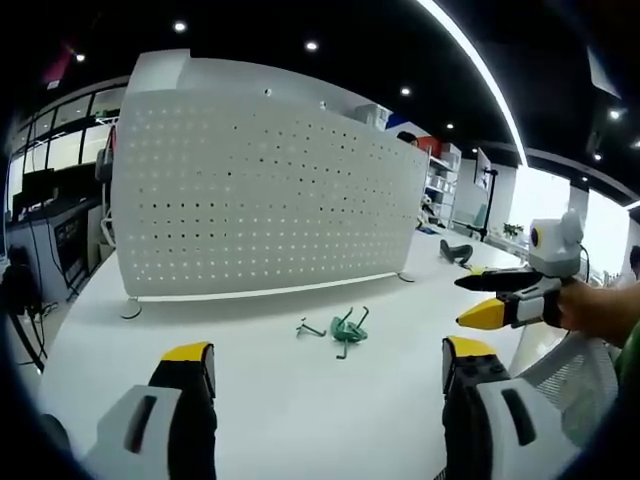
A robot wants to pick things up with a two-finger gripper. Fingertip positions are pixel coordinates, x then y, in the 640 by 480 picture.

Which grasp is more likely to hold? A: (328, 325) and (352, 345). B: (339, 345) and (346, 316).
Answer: B

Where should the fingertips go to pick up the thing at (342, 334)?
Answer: [[331, 316], [358, 346]]

